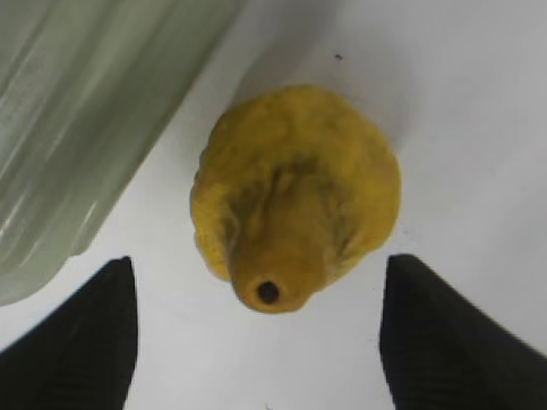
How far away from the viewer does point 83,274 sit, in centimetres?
approximately 22.2 centimetres
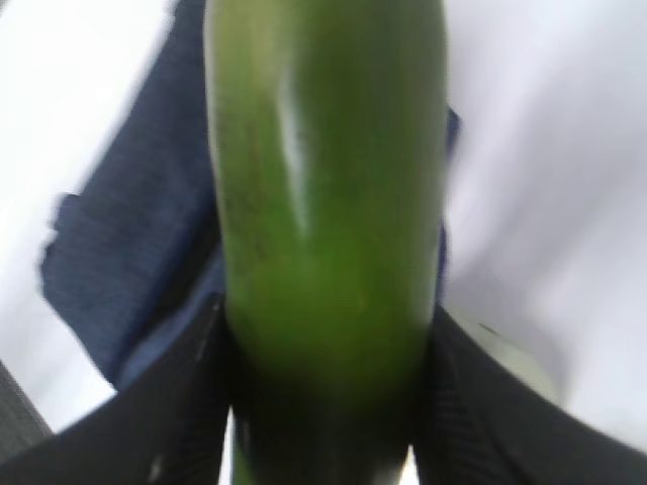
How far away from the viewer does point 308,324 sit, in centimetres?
approximately 8.3 centimetres
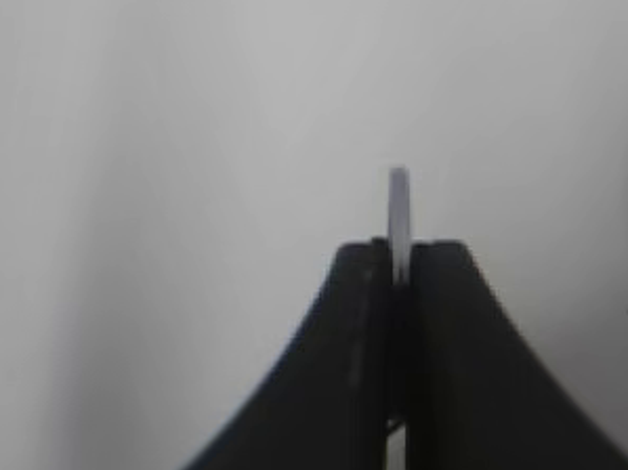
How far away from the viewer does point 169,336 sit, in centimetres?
approximately 27.9 centimetres
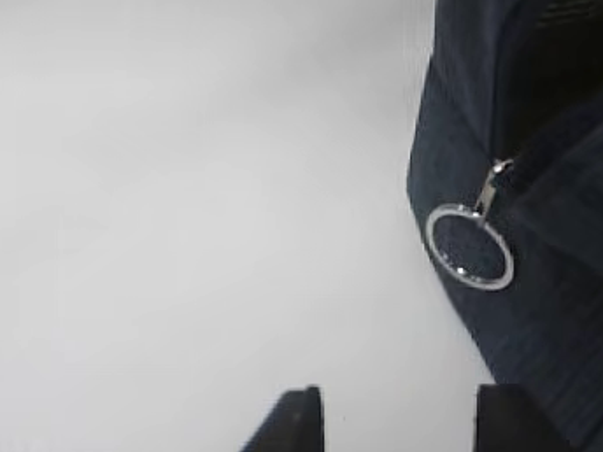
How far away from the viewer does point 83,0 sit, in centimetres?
approximately 37.2 centimetres
